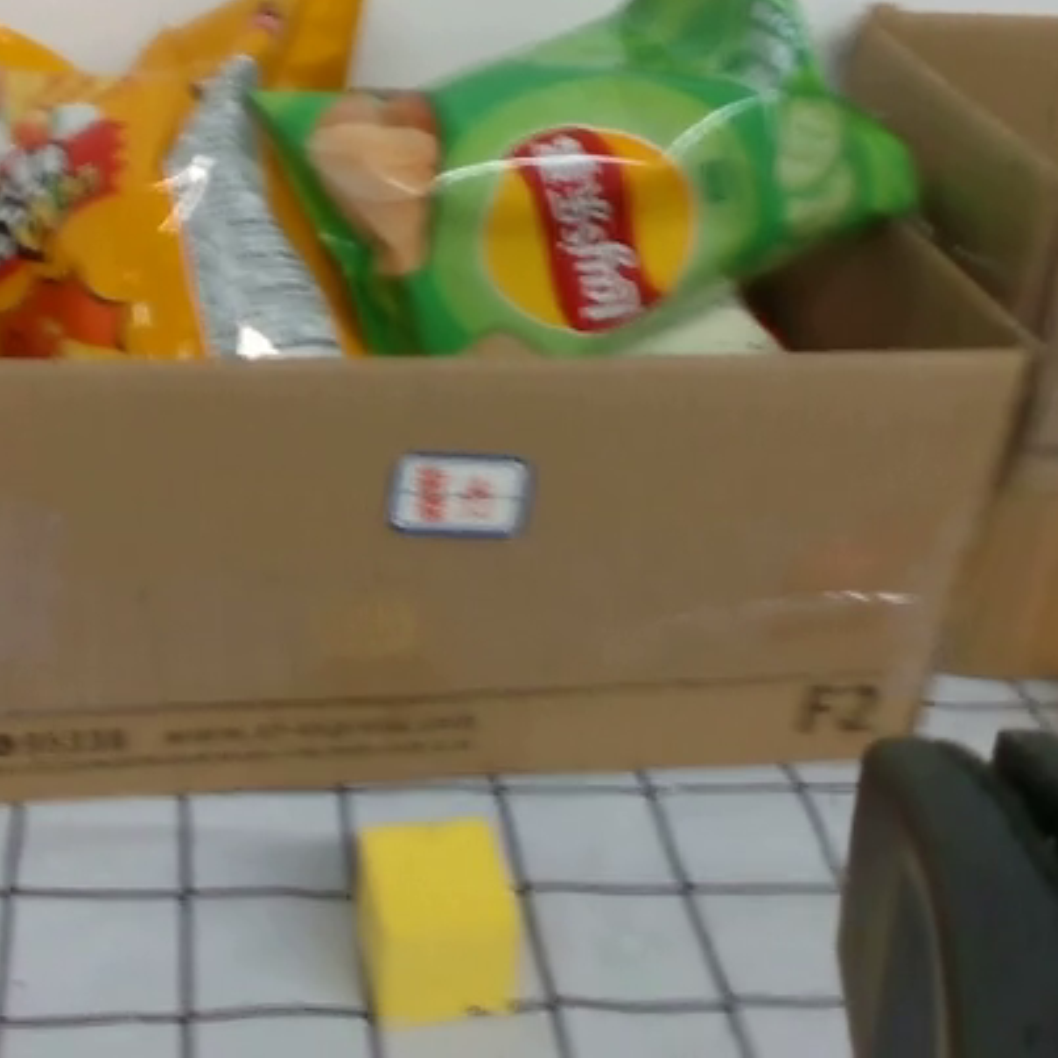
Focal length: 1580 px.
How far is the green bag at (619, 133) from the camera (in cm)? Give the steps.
Actual span ≈ 15.2 cm
Edge pixels: (346, 274), (808, 37)
Span in the image = sqrt((808 - 346)^2 + (274 - 37)^2) = 519 px
Distance from the camera = focal length * actual span / span in the image = 1580 * 15.2 / 519 = 46.3 cm
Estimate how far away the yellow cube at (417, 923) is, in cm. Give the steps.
Actual span ≈ 4.3 cm
Edge pixels: (357, 928), (517, 915)
Span in the image = sqrt((517 - 357)^2 + (928 - 915)^2) = 161 px
Distance from the camera = focal length * actual span / span in the image = 1580 * 4.3 / 161 = 42.2 cm
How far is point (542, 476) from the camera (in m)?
0.426
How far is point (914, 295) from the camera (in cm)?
50.5
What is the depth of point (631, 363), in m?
0.416
